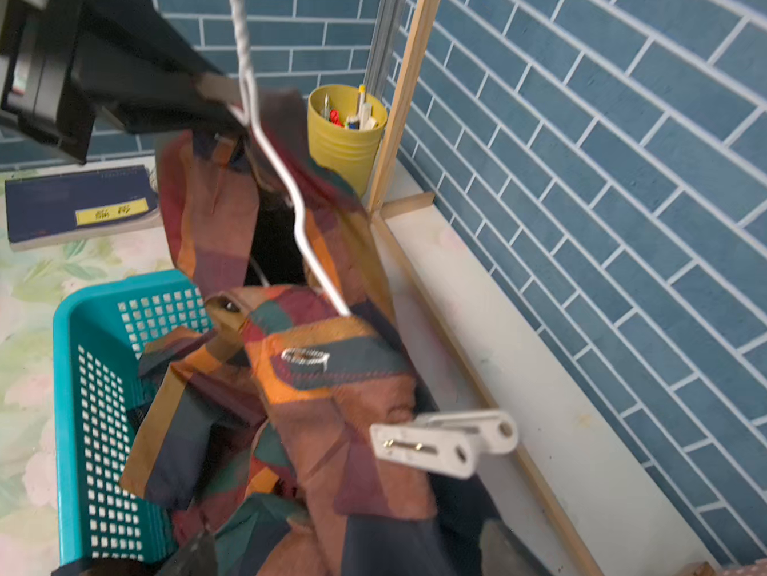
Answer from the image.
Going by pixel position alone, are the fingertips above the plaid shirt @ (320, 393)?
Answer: No.
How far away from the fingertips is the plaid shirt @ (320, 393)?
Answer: 7.6cm away.
